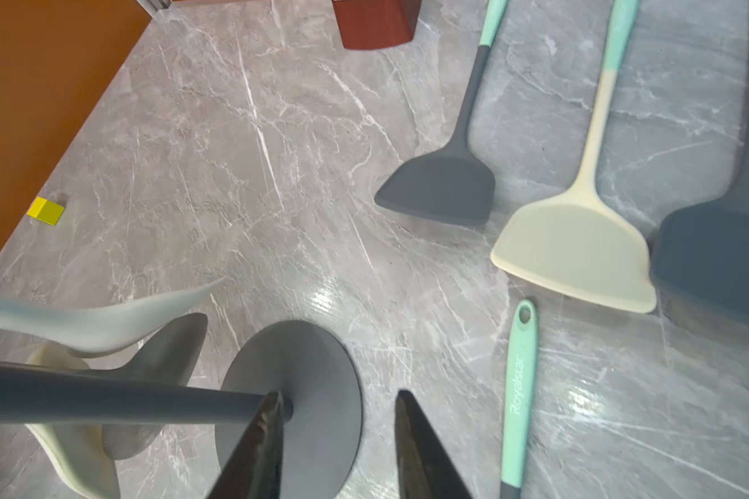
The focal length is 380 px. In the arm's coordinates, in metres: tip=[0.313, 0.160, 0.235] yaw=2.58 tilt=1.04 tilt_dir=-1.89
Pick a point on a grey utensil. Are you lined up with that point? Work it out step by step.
Grey utensil: at (735, 258)
Where the gripper would land, going straight down: (455, 425)
Error right in the image ≈ 0.185 m
Error up in the image ≈ 0.084 m
Image right, in the arm's axes = (cos(yaw), sin(yaw)) = (cos(2.58), sin(2.58)) = (-0.846, 0.533)
Image up, in the arm's axes = (-sin(yaw), cos(yaw)) = (-0.533, -0.846)
Move = error right * image right + error up * image up = 0.185 * (-0.846, 0.533) + 0.084 * (-0.533, -0.846) = (-0.201, 0.028) m
Target = tip + move = (0.313, 0.160) + (-0.201, 0.028) = (0.112, 0.188) m
Distance to move = sqrt((-0.201)^2 + 0.028^2) = 0.203 m
Lined up (within 0.02 m)? 0.203 >= 0.02, so no
